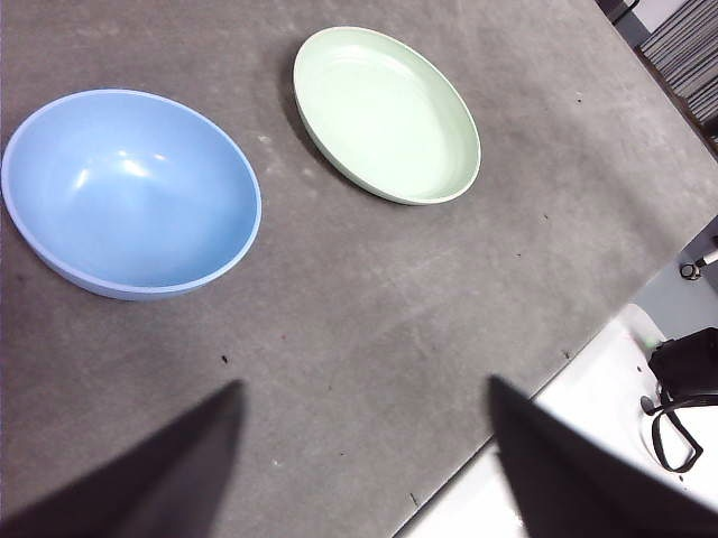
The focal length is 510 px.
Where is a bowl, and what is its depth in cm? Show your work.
Pixel: (131, 193)
Opposite edges: (28, 243), (232, 141)
Apparent size = √((232 − 28)² + (243 − 141)²) = 228 px
Real size ≈ 13.7 cm
Depth = focal length × real size ÷ apparent size = 510 × 13.7 ÷ 228 = 30.6 cm
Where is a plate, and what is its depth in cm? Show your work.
Pixel: (385, 112)
Opposite edges: (307, 39), (462, 194)
Apparent size = √((462 − 307)² + (194 − 39)²) = 219 px
Real size ≈ 19.9 cm
Depth = focal length × real size ÷ apparent size = 510 × 19.9 ÷ 219 = 46.3 cm
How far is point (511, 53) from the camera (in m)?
0.686
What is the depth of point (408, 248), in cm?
44.5
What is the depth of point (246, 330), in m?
0.342
